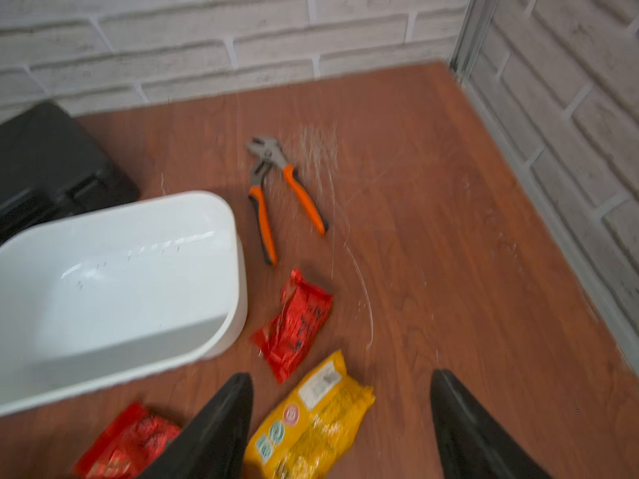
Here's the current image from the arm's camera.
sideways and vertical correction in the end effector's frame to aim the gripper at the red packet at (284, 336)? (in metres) left: 0.060 metres, down: 0.117 metres
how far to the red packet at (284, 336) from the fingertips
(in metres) 0.189 metres
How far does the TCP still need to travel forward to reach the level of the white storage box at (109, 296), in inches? 7.1 inches
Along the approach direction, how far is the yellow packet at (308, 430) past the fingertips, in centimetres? 7.3 centimetres
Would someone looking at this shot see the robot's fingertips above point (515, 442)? yes
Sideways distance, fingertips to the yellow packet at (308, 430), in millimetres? left: 30 millimetres
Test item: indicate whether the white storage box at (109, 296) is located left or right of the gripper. left
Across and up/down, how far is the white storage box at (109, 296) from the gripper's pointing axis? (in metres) left: 0.270 metres, down: 0.108 metres
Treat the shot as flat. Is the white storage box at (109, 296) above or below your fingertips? above
